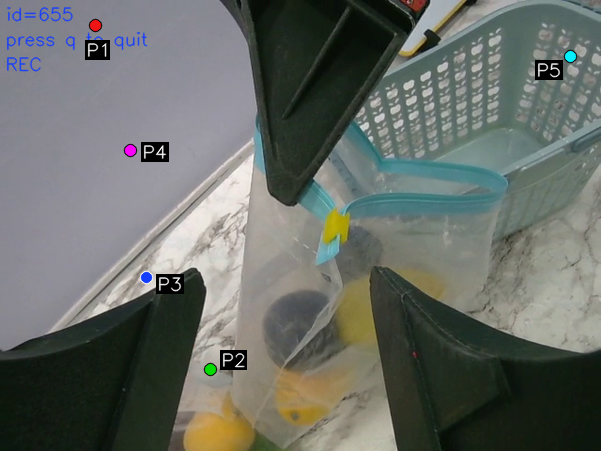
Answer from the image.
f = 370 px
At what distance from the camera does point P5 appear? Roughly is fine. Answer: As far as I can tell, point P5 is 39 cm from the camera.
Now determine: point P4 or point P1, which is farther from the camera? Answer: As for point P4 and point P1, the farther away is point P4.
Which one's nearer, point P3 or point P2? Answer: Comparing point P3 with point P2, the nearer to the camera is point P2.
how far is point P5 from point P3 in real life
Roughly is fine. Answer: The estimated distance from point P5 to point P3 is 65 cm.
